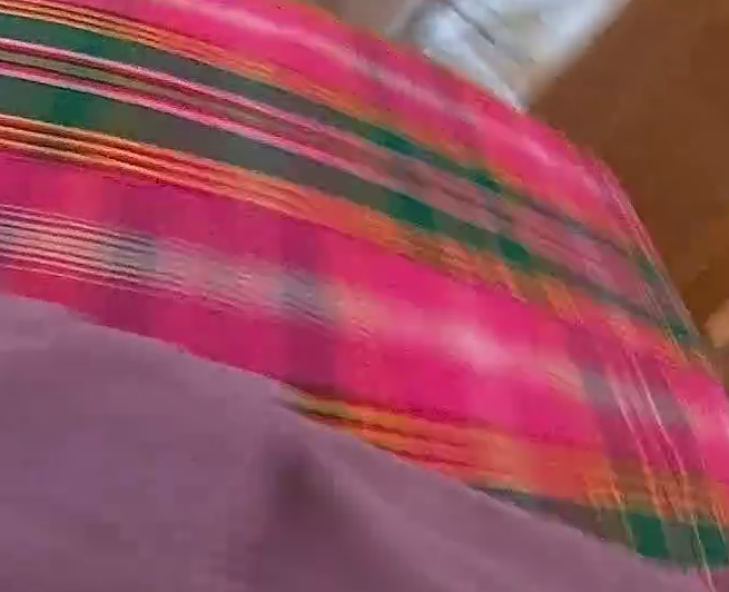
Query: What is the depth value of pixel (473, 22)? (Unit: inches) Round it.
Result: 69 in
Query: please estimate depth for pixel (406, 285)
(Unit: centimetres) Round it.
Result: 35 cm
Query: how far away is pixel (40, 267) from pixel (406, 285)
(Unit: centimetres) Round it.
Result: 18 cm
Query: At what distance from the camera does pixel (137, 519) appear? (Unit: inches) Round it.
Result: 7 in
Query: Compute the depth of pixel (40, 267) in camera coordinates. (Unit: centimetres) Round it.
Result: 24 cm
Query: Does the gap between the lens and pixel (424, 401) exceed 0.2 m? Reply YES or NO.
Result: YES
